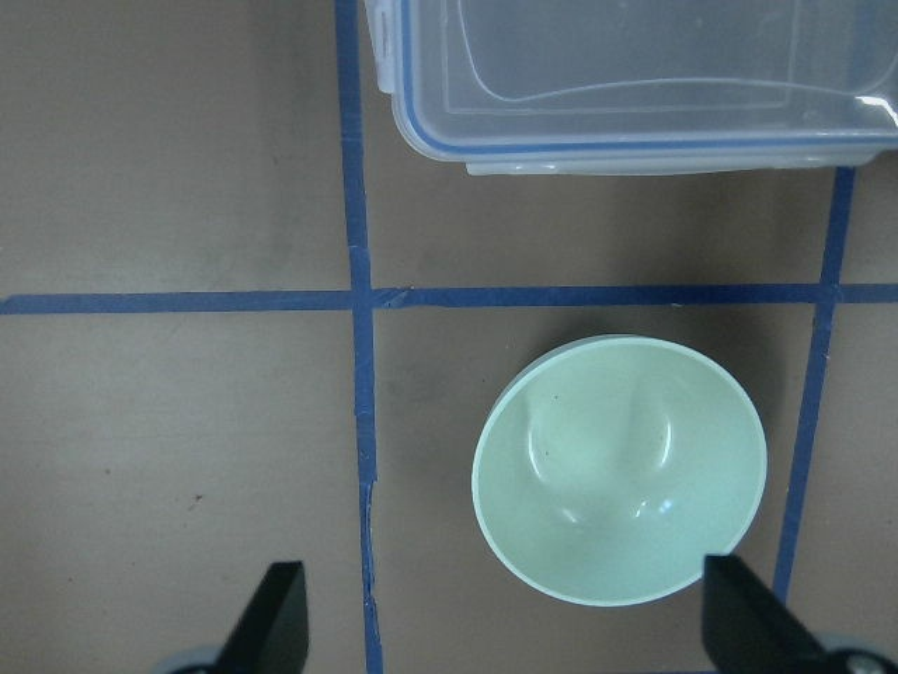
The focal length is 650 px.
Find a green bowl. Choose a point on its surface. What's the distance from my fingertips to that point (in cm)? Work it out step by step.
Where the fingertips would meet: at (499, 572), depth ≈ 16.0 cm
Green bowl: at (619, 473), depth ≈ 35.2 cm
Ahead = object depth - fingertip depth = 35.2 - 16.0 = 19.2 cm
Right of the fingertips ≈ 7.9 cm
Down from the fingertips ≈ 1.6 cm
Straight-line distance = sqrt(ahead^2 + right^2 + down^2) = sqrt(19.2^2 + 7.9^2 + 1.6^2) = 20.8 cm
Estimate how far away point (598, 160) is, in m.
0.242
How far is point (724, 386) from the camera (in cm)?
29.2
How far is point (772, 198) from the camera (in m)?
0.321
